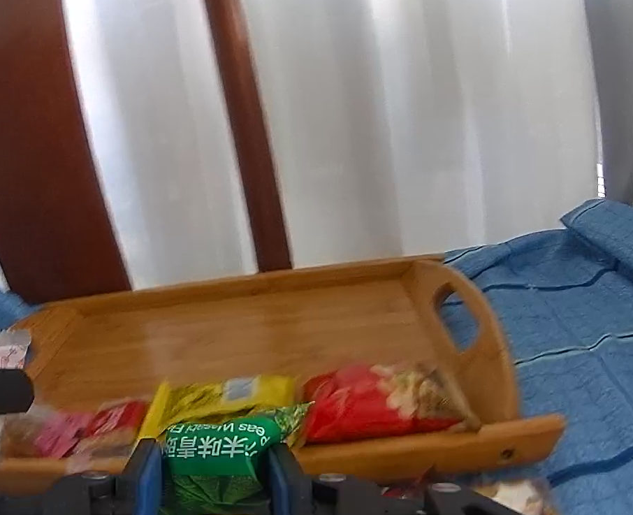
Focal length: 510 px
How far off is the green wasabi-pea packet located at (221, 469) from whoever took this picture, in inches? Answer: I'd estimate 4.5 inches.
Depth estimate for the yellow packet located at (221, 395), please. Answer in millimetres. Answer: Estimated at 281 millimetres.
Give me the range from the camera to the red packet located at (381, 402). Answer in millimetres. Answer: The camera is 232 millimetres from the red packet located at (381, 402).
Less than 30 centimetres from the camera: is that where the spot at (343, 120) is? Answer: No.
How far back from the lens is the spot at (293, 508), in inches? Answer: Depth: 3.6 inches.
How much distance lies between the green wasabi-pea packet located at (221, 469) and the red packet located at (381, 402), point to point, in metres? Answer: It's about 0.130 metres.
